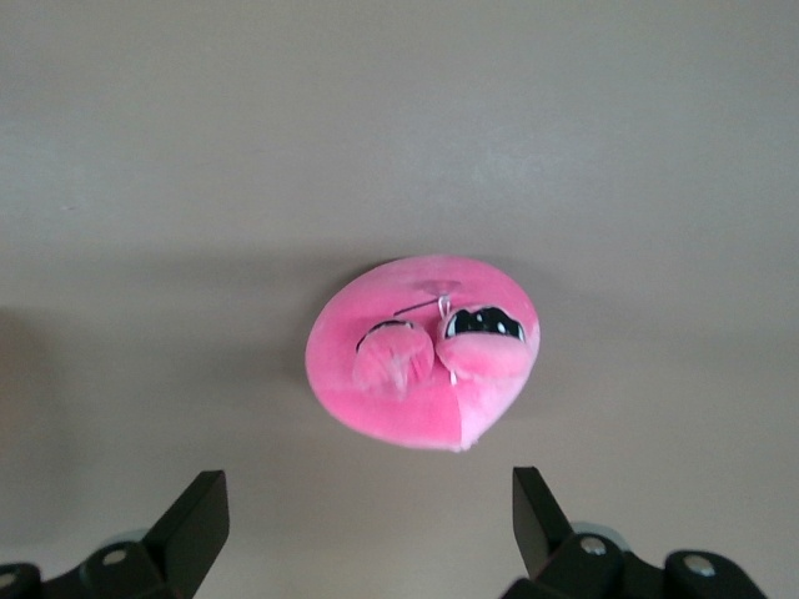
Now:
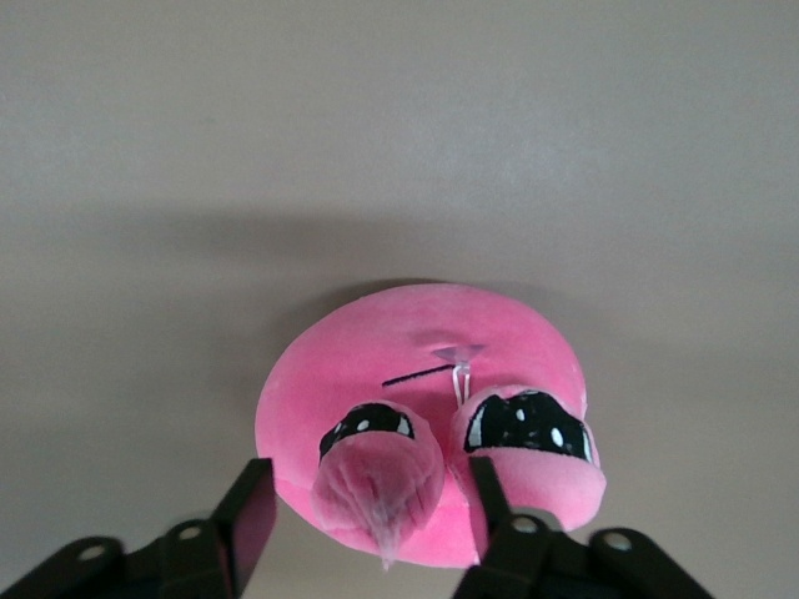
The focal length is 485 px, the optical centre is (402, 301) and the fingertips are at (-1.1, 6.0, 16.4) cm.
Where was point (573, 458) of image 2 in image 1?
[510, 337]
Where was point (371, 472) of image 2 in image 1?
[389, 343]
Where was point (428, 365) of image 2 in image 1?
[423, 300]
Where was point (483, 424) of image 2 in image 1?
[456, 324]
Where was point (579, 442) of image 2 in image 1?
[515, 331]
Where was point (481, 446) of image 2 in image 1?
[454, 335]
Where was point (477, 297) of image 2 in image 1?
[456, 261]
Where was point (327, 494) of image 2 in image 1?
[364, 366]
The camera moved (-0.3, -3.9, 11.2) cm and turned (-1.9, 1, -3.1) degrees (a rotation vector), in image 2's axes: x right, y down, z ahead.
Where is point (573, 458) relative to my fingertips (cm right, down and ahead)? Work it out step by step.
Match in image 1: (510, 337)
Lens distortion: small
With the camera's turn undone = (510, 337) rotated by (1.9, -1, 3.1) degrees = (499, 326)
Shift in y = 326 − 458 = -132 px
Pixels from centre = 326 − 301 = 25 px
Depth = (focal length × move down − pixels from centre × move ahead) ÷ shift = (485 × (-3.9) − 25 × 11.2) ÷ (-132) = (-1891.5 − 280) ÷ (-132) = -2171.5 ÷ (-132) = 16.5 cm
Right of the camera = (x − centre x) × depth ÷ focal length = (573 − 402) × 16.5 ÷ 485 = 5.8 cm
Down from the camera = (y − centre y) × depth ÷ focal length = (458 − 301) × 16.5 ÷ 485 = 5.3 cm
From the fingertips = (right, down, depth) − fingertips = (5.8, 5.3, 16.5) − (-1.1, 6.0, 16.4) = (6.9, -0.7, 0.1) cm
Would closing now pinch that exact spot? no
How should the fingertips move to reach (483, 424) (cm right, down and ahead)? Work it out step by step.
Match in image 1: (456, 324)
Lens distortion: small
With the camera's turn undone = (456, 324) rotated by (1.9, -1, 3.1) degrees = (447, 311)
Shift in y = 311 − 424 = -113 px
Pixels from centre = 311 − 301 = 10 px
Depth = (focal length × move down − pixels from centre × move ahead) ÷ shift = (485 × (-3.9) − 10 × 11.2) ÷ (-113) = (-1891.5 − 112) ÷ (-113) = -2003.5 ÷ (-113) = 17.7 cm
Right of the camera = (x − centre x) × depth ÷ focal length = (483 − 402) × 17.7 ÷ 485 = 3.0 cm
Down from the camera = (y − centre y) × depth ÷ focal length = (424 − 301) × 17.7 ÷ 485 = 4.5 cm
From the fingertips = (right, down, depth) − fingertips = (3.0, 4.5, 17.7) − (-1.1, 6.0, 16.4) = (4.1, -1.5, 1.3) cm
Would closing now pinch that exact spot? maybe
